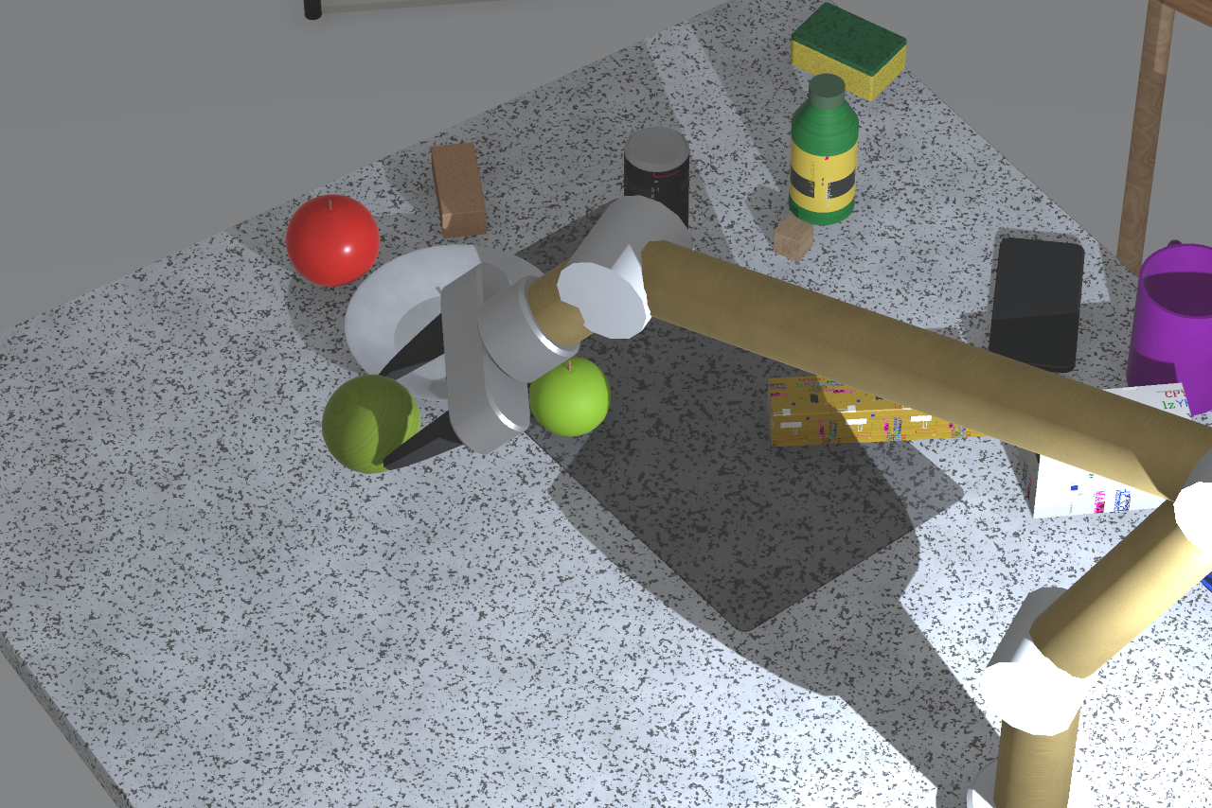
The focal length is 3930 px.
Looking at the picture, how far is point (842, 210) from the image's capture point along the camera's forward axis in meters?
3.304

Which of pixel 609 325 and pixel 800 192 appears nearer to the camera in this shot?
pixel 609 325

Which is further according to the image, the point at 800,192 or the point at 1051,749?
the point at 800,192

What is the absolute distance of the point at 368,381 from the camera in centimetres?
288.8

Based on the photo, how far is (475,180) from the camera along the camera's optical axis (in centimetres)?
330.8

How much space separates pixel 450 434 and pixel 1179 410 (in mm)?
600

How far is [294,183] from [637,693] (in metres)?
1.569

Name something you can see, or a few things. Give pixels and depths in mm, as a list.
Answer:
- block [793,238]: 3264 mm
- sponge [848,50]: 3409 mm

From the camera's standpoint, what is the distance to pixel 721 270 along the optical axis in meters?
2.732

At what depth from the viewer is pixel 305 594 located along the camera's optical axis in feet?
9.937

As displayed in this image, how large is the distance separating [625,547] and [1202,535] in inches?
25.93

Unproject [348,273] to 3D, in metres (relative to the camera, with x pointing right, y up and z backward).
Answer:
(-0.211, 0.107, -3.225)

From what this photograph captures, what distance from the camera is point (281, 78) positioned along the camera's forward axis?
4.533 m

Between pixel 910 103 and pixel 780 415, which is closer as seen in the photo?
pixel 780 415

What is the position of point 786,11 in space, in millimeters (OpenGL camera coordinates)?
(160, 349, -3498)

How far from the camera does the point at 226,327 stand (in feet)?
10.592

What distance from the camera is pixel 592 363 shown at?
312.2 cm

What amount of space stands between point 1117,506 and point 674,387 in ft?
1.216
